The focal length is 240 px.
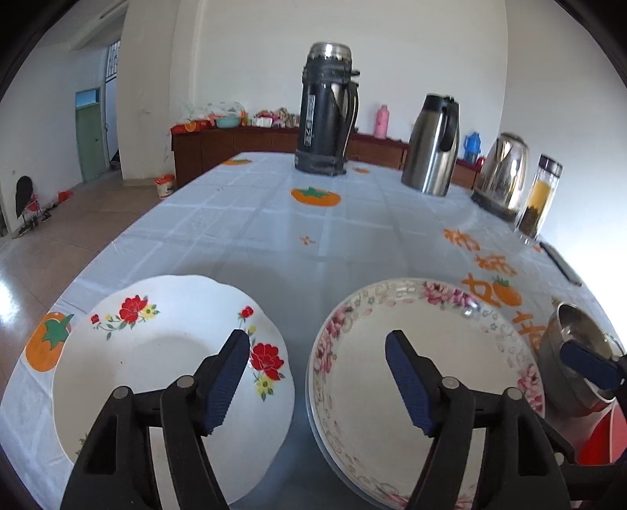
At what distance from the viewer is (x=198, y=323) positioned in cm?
16.2

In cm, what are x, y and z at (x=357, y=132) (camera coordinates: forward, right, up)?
(216.0, 42.3, 142.1)

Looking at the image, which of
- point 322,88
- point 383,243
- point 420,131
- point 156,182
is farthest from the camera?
point 156,182

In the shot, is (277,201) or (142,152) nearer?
(277,201)

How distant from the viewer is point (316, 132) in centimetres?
47.4

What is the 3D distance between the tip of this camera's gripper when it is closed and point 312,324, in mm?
58

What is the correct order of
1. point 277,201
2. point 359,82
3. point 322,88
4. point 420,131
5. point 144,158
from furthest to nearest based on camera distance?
1. point 144,158
2. point 359,82
3. point 420,131
4. point 322,88
5. point 277,201

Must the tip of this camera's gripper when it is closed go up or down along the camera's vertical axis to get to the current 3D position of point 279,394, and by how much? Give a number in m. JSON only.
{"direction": "down", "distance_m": 0.031}

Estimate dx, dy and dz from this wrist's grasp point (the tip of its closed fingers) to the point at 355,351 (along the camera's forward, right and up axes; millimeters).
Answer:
(25, 27, -20)

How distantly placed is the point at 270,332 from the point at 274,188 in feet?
1.119

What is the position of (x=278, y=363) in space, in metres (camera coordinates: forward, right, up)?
(0.129, -0.022, -0.053)

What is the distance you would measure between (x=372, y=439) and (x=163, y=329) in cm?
16.5

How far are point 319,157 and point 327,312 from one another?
0.419m

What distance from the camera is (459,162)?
194.3 centimetres

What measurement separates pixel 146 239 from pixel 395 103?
101.29 inches

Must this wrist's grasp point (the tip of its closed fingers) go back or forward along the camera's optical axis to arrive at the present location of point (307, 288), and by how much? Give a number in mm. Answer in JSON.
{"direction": "forward", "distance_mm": 90}

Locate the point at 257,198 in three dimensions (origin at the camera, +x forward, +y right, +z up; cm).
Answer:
(38.1, -9.8, 11.9)

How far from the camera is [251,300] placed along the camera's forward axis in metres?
0.161

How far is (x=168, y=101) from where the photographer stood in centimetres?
201.6

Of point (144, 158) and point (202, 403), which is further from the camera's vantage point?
point (144, 158)

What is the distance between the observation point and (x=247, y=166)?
1.834 feet

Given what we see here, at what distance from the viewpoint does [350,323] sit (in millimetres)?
159

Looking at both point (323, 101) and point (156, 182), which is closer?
point (323, 101)

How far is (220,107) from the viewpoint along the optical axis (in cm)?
199.8

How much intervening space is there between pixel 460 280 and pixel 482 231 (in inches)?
9.01

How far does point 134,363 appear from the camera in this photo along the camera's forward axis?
0.130 metres

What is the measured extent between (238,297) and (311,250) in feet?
0.409
